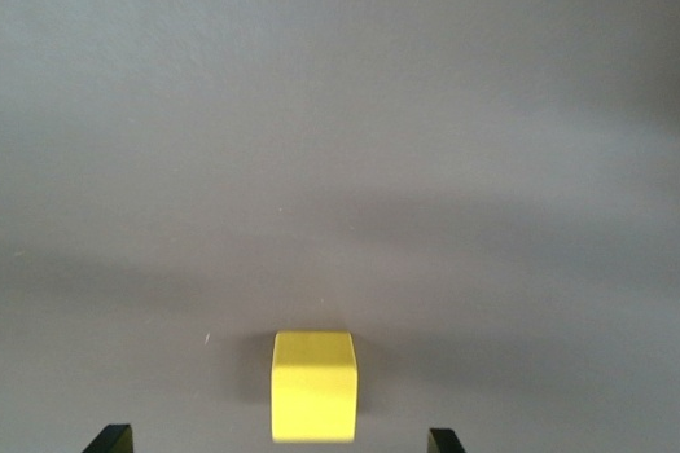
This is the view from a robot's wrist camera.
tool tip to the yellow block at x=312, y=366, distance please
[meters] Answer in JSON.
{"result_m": 0.12}
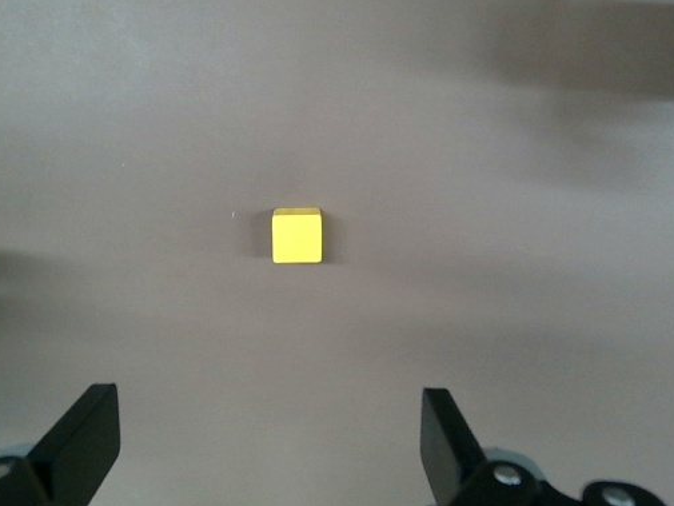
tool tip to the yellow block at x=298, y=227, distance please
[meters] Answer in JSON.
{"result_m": 0.36}
